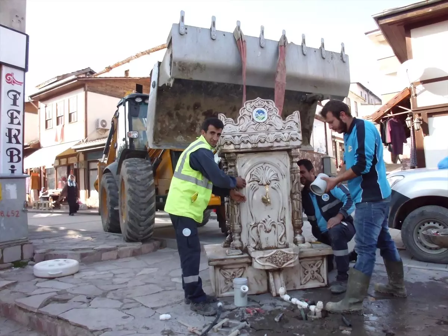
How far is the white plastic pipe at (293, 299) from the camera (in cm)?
273.2
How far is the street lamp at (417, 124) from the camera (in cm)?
840.6
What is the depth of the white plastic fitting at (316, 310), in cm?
249.8
